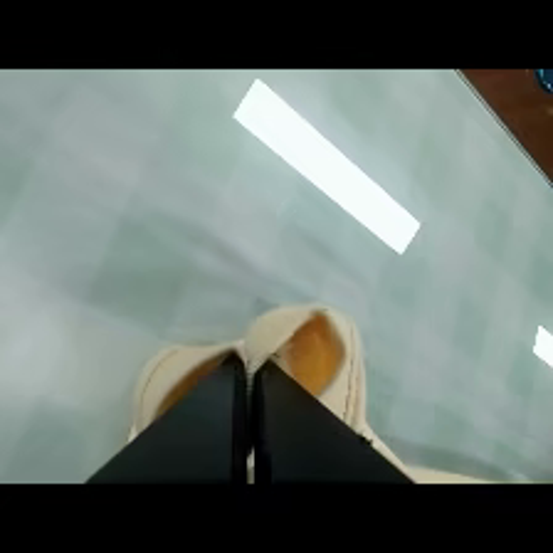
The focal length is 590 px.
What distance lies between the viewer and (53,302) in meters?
0.221

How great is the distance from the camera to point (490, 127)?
0.427m

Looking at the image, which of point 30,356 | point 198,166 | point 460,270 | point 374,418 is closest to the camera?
point 30,356

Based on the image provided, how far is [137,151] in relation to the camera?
246 mm

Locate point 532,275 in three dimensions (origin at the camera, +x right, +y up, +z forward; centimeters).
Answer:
(21.0, 0.8, 45.3)

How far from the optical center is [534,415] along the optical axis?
443mm

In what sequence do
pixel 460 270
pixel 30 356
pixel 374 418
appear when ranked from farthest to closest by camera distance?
pixel 460 270 > pixel 374 418 > pixel 30 356

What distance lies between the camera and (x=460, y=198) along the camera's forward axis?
397 millimetres

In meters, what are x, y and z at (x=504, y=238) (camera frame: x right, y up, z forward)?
(0.179, 0.035, 0.430)

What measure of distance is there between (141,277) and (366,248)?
0.141m

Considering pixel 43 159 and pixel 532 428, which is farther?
pixel 532 428

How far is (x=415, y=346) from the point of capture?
35.6 cm

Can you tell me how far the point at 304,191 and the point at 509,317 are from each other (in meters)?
0.213

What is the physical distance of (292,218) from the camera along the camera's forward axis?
0.979 feet

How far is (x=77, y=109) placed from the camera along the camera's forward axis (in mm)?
231

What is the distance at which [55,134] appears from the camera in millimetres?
225

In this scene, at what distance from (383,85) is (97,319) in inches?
8.90

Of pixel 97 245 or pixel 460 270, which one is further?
pixel 460 270

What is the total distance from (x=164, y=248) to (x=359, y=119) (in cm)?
15.0

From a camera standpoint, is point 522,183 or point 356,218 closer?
point 356,218

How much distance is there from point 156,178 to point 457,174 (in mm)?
231

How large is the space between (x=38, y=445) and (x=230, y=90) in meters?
0.176

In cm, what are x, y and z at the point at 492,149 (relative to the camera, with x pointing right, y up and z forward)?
(16.9, 9.9, 42.6)
